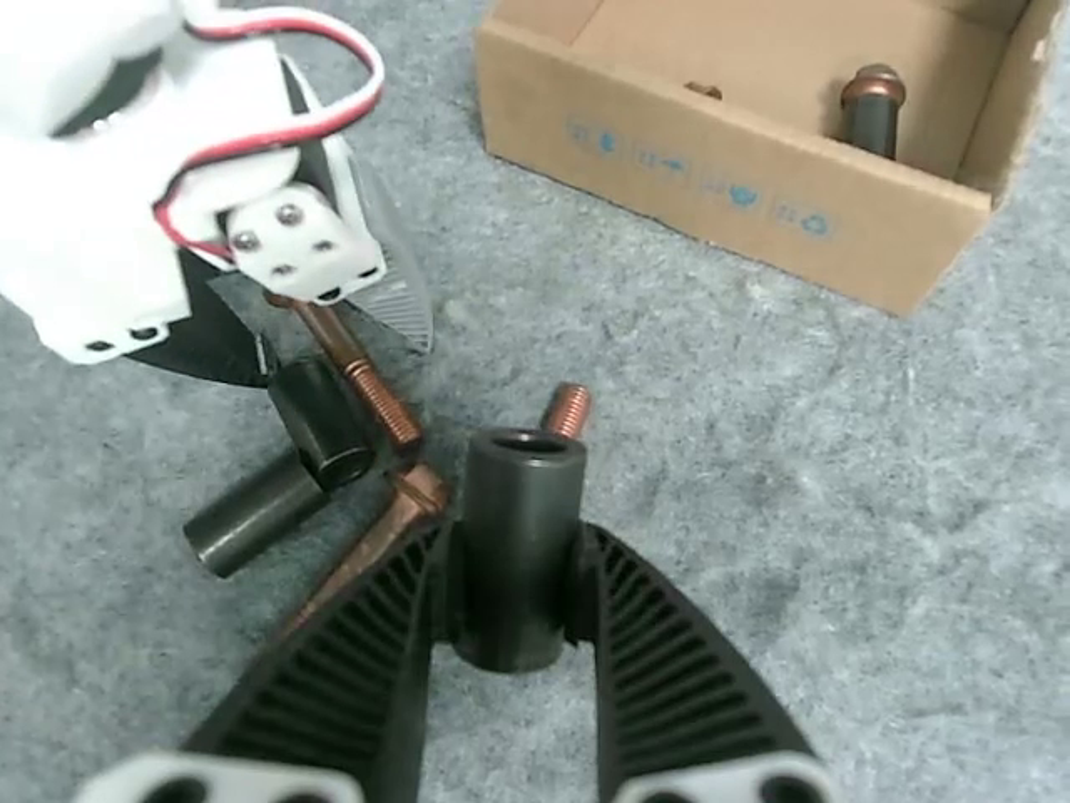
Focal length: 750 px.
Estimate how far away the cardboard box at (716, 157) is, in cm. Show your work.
True size ≈ 15.2 cm
Opposite edges: (504, 157), (1017, 157)
Apparent size = 1017 − 504 = 513 px
Distance from the camera = focal length × true size ÷ apparent size = 750 × 15.2 ÷ 513 = 22.2 cm
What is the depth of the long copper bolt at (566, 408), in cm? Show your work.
True size ≈ 1.2 cm
Opposite edges: (550, 402), (588, 417)
Apparent size = √((588 − 550)² + (417 − 402)²) = 41 px
Distance from the camera = focal length × true size ÷ apparent size = 750 × 1.2 ÷ 41 = 22.0 cm
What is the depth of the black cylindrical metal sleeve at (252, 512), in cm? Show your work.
True size ≈ 1.8 cm
Opposite edges: (234, 487), (274, 541)
Apparent size = √((274 − 234)² + (541 − 487)²) = 67 px
Distance from the camera = focal length × true size ÷ apparent size = 750 × 1.8 ÷ 67 = 20.1 cm
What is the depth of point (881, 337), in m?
0.228
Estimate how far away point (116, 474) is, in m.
0.214
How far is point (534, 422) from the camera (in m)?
0.218
